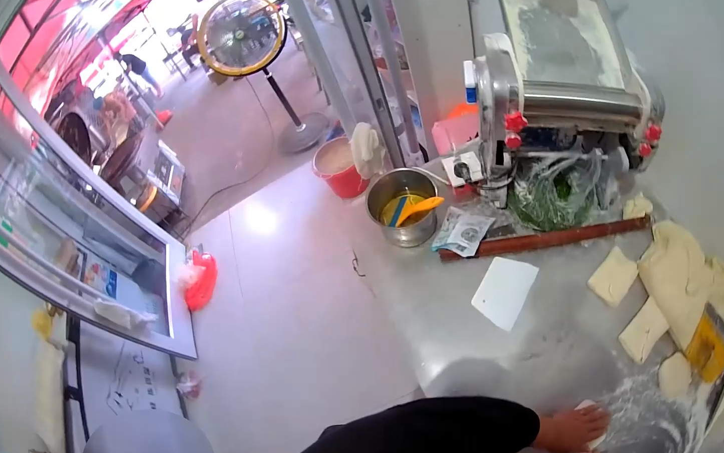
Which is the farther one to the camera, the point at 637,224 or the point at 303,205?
the point at 303,205

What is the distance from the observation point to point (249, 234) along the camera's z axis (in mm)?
1938

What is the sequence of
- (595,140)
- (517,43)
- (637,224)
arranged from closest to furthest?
(517,43), (637,224), (595,140)

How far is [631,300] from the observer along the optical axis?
1.499 feet

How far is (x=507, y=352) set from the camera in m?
0.514

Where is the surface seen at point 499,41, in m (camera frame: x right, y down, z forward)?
(0.243, -0.336, 0.441)

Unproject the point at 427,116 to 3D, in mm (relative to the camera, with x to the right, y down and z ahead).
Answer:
(271, -463, 1210)

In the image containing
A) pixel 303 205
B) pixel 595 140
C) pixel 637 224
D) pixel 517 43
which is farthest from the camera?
pixel 303 205

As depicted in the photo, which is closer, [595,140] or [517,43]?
[517,43]

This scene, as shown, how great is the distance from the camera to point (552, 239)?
1.849 ft

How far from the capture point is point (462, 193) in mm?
727

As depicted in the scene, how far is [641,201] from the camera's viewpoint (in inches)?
20.08

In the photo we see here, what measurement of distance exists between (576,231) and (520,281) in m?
0.171

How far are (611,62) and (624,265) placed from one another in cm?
43.8

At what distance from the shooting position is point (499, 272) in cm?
59.9

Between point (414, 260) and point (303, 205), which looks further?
point (303, 205)

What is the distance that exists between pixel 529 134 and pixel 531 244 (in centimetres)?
24.0

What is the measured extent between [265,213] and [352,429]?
1888 millimetres

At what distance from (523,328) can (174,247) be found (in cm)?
209.4

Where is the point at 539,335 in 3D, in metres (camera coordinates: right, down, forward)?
(0.347, 0.218, 0.507)

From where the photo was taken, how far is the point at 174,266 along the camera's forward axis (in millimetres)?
1746

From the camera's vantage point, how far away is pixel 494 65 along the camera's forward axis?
1.369ft

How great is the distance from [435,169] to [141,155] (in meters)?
2.250
